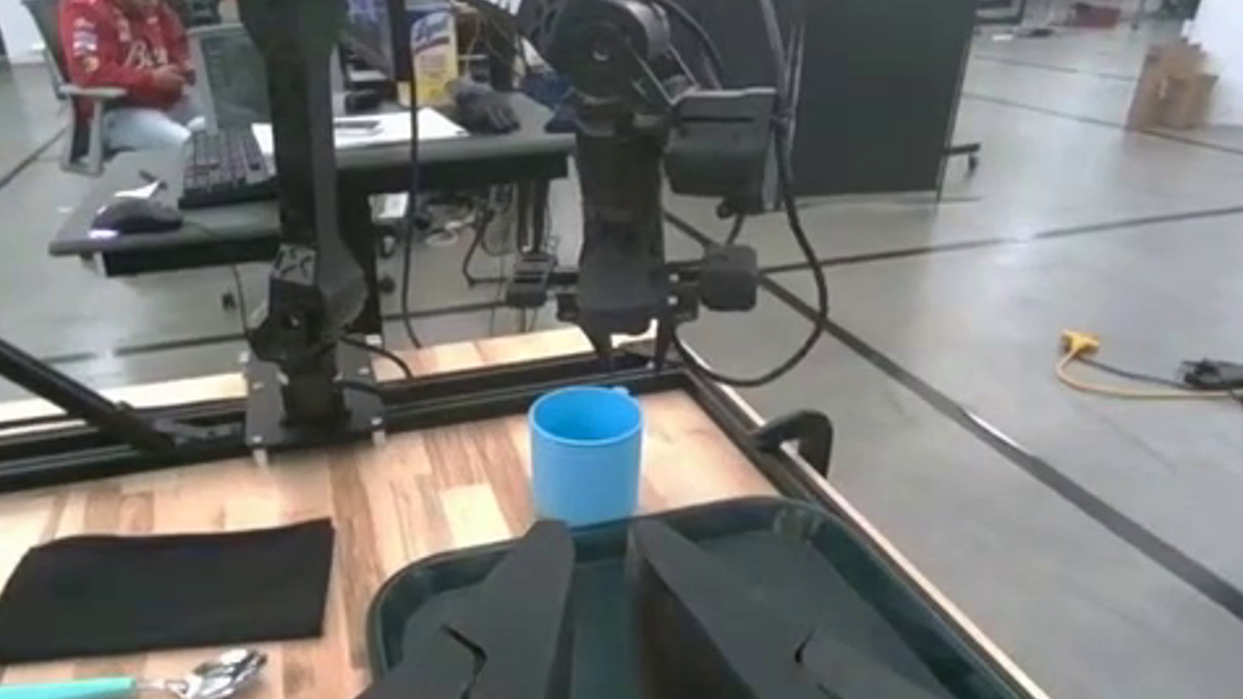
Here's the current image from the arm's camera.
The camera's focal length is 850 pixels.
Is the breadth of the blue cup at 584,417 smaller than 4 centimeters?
no

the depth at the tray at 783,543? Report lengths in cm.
roughly 63.3 centimeters

